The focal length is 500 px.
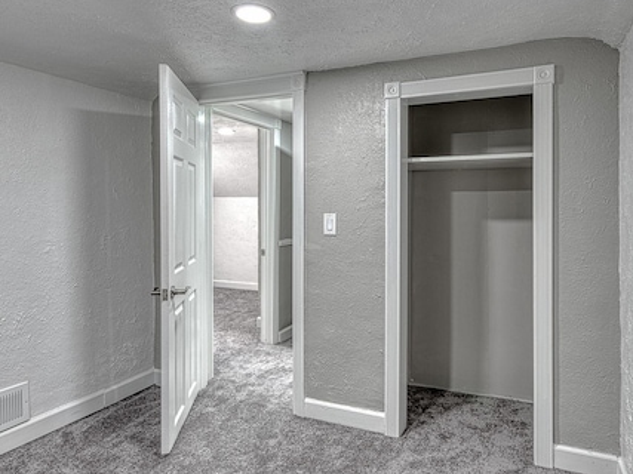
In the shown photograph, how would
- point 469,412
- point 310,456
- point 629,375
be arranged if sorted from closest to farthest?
point 629,375
point 310,456
point 469,412

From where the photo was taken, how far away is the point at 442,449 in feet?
8.53

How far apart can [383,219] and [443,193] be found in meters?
0.78

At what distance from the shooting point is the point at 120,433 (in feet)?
9.34

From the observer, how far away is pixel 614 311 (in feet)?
7.30

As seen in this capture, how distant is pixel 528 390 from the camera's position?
315 cm

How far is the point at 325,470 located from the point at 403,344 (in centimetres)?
76

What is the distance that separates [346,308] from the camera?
2.85 metres

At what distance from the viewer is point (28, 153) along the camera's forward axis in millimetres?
2749

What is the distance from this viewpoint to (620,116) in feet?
6.91

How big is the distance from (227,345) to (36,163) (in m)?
2.32

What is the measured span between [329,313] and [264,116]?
6.57 feet

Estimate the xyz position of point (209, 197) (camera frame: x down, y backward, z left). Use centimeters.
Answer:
(-28, -347, 74)

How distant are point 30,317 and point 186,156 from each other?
1.22 metres

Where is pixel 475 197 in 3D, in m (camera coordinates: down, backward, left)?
(-0.26, -3.20, -1.04)

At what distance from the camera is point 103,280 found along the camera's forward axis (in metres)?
3.22

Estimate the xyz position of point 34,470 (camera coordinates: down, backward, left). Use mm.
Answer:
(1104, -2487, 1337)

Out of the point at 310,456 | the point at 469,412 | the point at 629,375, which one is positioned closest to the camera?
the point at 629,375

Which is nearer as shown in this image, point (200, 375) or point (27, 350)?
point (27, 350)

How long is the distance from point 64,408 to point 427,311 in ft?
7.55

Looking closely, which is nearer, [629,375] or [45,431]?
[629,375]

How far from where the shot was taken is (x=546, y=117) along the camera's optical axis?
2.27 meters

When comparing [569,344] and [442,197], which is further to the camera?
[442,197]
